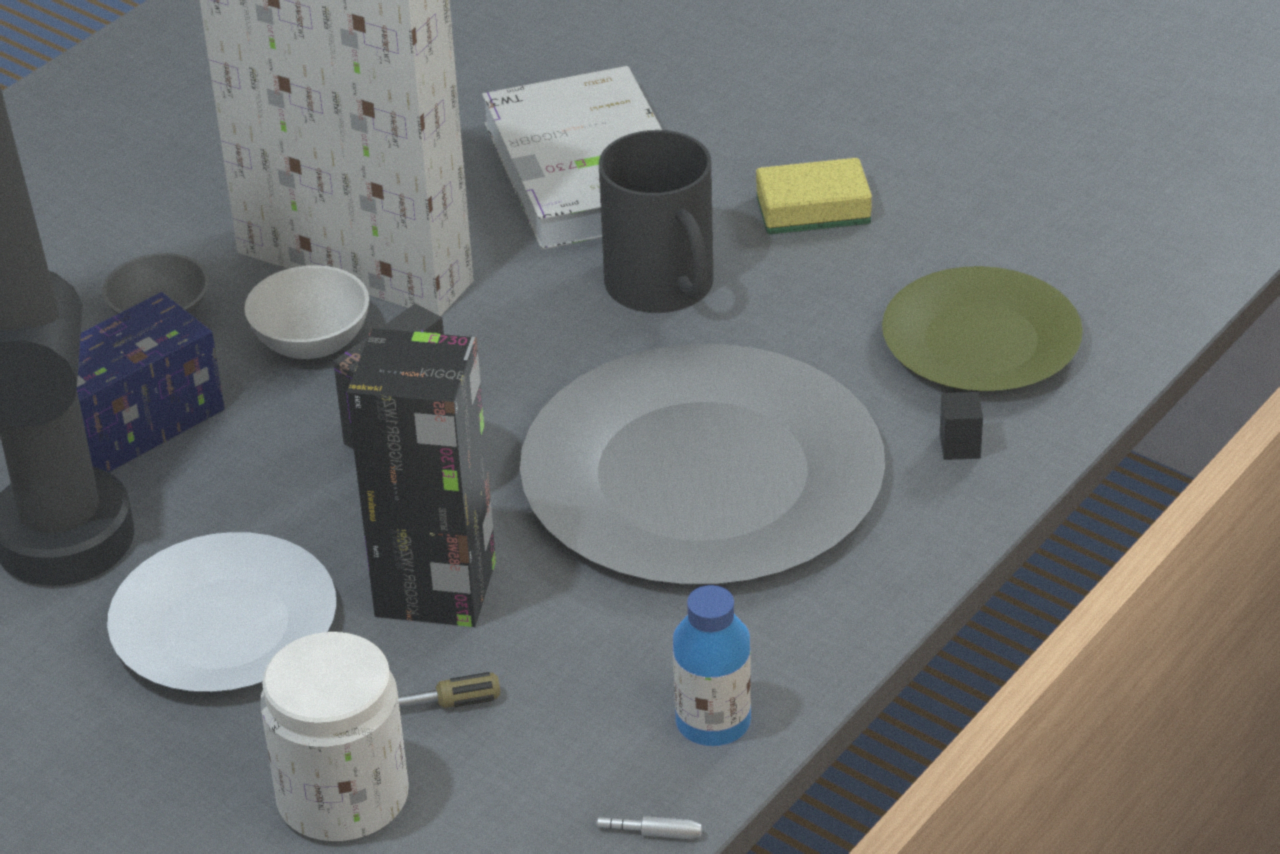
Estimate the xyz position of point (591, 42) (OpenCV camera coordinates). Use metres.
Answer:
(-0.043, -0.340, 2.600)

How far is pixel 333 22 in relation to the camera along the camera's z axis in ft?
7.114

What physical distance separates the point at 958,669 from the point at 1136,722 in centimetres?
120.8

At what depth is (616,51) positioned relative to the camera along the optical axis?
2587mm

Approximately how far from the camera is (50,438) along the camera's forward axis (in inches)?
79.70

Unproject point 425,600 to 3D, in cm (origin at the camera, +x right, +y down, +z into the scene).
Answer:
(-14.8, 12.0, 203.3)

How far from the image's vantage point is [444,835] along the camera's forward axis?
1897mm

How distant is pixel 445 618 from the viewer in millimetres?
2041

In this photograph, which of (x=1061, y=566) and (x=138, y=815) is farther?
(x=1061, y=566)

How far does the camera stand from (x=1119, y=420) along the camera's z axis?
2188 millimetres

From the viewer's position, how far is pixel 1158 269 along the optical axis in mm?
2326

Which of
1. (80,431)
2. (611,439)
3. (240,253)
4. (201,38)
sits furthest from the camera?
(201,38)

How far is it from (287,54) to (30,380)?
1.228 ft

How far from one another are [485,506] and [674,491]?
0.165 metres

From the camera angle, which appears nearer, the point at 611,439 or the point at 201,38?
the point at 611,439

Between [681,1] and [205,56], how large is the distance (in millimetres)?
427

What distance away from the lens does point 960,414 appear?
7.017ft
